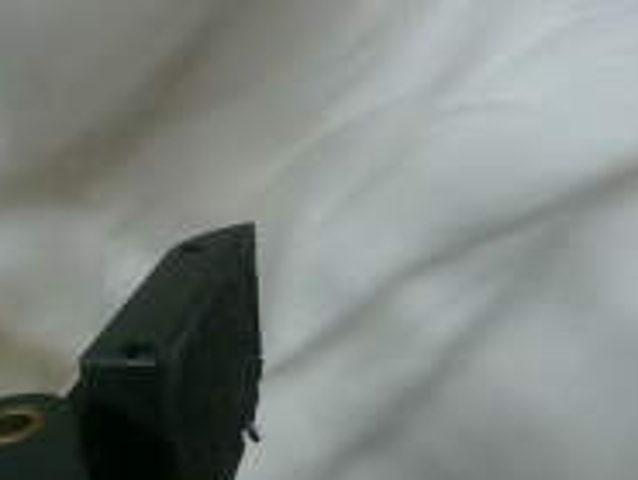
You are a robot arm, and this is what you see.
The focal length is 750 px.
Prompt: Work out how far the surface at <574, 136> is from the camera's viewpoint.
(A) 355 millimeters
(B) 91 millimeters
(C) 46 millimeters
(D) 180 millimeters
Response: (D)

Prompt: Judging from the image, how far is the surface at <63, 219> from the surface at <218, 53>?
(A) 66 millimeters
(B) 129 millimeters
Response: (A)

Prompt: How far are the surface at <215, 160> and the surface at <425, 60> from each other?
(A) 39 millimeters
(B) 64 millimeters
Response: (B)

